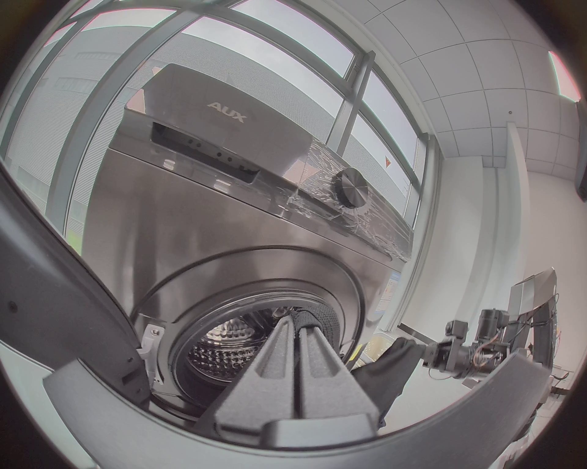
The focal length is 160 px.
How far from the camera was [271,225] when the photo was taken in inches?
7.13

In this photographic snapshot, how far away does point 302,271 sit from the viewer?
0.732ft

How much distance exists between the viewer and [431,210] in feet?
5.35

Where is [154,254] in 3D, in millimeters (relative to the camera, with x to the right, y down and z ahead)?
(-143, 21, 131)

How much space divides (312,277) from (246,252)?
0.357ft

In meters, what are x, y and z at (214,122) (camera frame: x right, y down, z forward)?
(-0.078, -0.111, 0.127)

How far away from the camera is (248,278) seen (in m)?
0.19

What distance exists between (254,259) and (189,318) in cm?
11.2

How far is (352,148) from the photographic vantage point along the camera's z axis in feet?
3.83

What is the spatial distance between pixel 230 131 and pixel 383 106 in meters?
1.95

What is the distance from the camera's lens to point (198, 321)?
0.16 metres

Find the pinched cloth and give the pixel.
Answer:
(315,321)

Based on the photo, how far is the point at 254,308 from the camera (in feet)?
0.63

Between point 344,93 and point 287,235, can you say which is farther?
point 344,93

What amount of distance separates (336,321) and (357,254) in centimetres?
13.5

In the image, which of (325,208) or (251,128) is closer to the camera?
(251,128)

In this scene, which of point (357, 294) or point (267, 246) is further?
point (357, 294)

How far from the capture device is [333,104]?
3.444 ft
